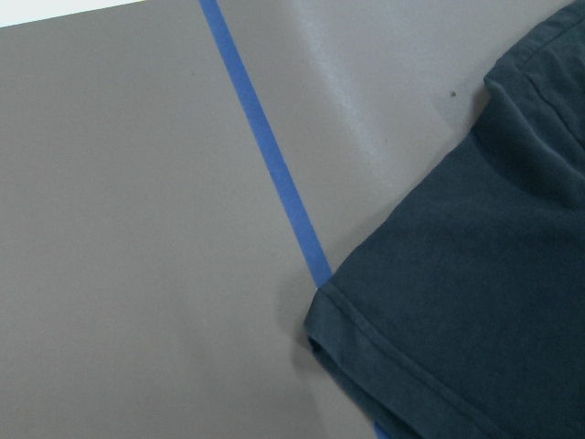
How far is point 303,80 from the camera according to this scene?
0.250m

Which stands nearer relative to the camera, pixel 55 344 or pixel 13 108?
pixel 55 344

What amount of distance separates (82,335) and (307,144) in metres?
0.145

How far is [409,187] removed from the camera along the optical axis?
0.769ft

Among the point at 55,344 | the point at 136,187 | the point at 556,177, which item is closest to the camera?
the point at 55,344

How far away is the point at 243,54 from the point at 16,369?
0.197m

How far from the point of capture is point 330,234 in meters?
0.218

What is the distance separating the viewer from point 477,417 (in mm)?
192

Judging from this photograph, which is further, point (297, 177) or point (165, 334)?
point (297, 177)

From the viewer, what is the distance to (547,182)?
0.783ft

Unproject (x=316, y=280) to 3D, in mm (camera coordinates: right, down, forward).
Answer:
(12, 29, 209)

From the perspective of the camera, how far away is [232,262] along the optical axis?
20.7 cm

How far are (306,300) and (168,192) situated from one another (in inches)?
3.46

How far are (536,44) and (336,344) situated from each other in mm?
240

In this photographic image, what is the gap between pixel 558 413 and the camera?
0.198 meters

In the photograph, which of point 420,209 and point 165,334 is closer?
point 165,334

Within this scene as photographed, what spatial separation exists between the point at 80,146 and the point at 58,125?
0.057ft

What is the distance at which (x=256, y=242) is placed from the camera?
8.35 inches

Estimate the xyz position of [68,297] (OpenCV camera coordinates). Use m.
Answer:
(-0.102, 0.034, 0.192)

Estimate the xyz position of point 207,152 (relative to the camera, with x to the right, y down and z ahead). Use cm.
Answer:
(-4.6, -3.7, 22.6)

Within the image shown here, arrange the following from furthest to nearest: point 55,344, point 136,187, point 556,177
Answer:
point 556,177 > point 136,187 > point 55,344

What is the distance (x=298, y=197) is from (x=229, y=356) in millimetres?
86

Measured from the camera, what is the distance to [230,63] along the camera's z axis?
0.248 metres
